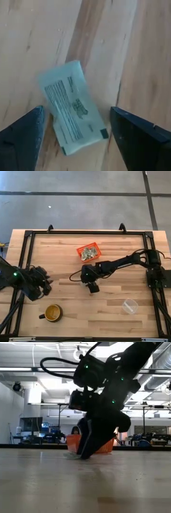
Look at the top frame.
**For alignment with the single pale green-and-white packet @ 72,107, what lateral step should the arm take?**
4 millimetres left or so.

